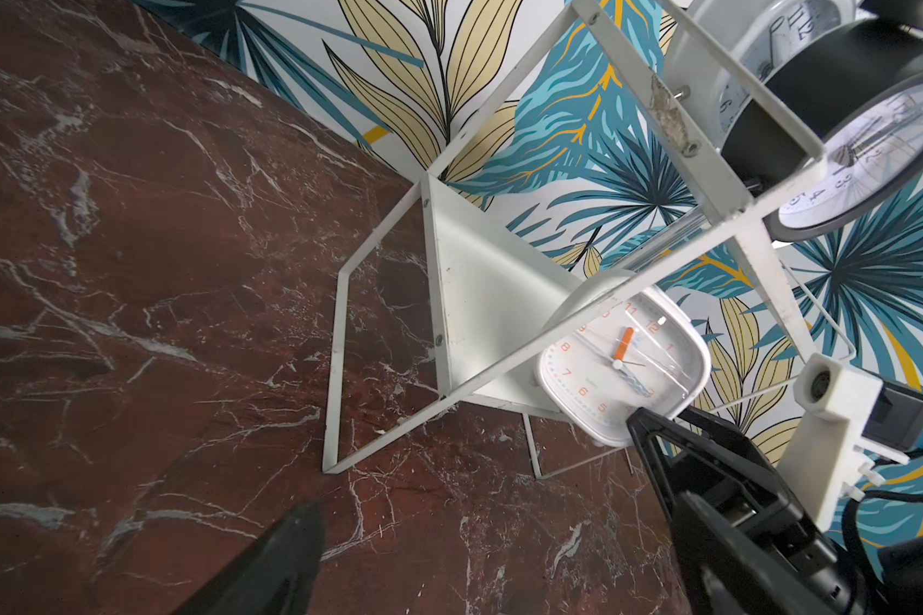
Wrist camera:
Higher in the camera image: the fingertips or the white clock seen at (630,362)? the white clock seen at (630,362)
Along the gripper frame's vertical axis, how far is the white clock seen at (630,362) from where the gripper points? 4.4 cm down
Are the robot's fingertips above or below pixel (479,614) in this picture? above
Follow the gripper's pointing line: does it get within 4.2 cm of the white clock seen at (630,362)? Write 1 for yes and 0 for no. 0
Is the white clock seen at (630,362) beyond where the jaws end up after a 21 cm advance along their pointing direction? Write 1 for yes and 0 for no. 0
